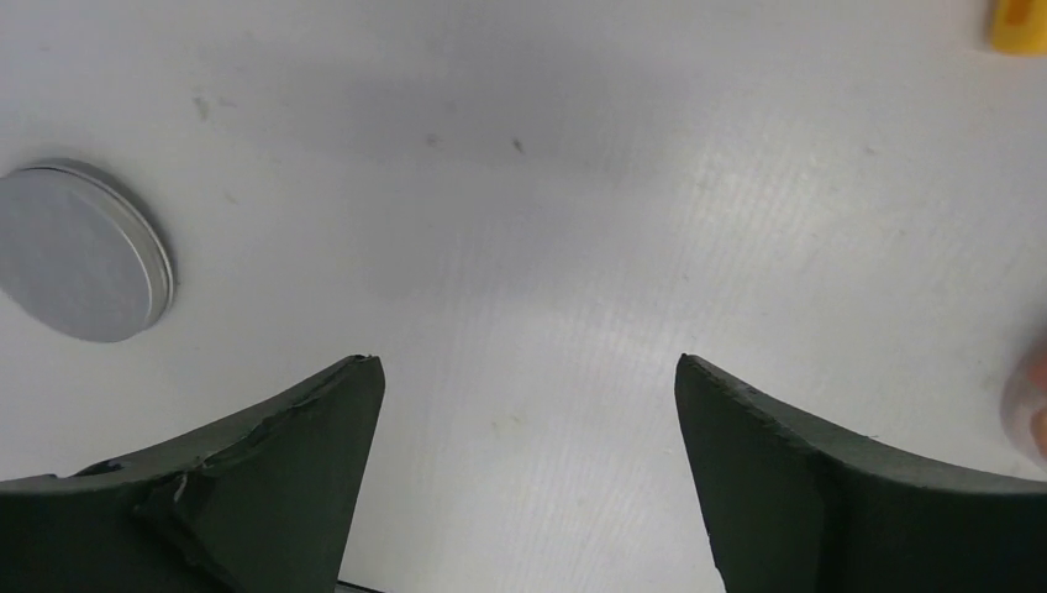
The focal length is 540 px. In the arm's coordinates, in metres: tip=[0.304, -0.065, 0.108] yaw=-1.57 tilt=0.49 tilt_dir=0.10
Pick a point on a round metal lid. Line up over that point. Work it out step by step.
Round metal lid: pixel (85, 264)
Going straight down, the gripper lands at: (540, 264)
Gap right in the image ~ -0.222 m
Gap up in the image ~ -0.007 m
Image right, in the arm's axes = (cos(yaw), sin(yaw)) = (cos(-1.57), sin(-1.57)) = (0.001, -1.000)
Image up, in the arm's axes = (-sin(yaw), cos(yaw)) = (1.000, 0.001)
Move = gap right * image right + gap up * image up = -0.222 * (0.001, -1.000) + (-0.007) * (1.000, 0.001) = (-0.007, 0.222) m
Goal = tip + move = (0.304, -0.065) + (-0.007, 0.222) = (0.297, 0.157) m
Length of the move = sqrt((-0.007)**2 + 0.222**2) = 0.222 m
Lined up before moving (within 0.02 m)? 0.222 >= 0.02, so no
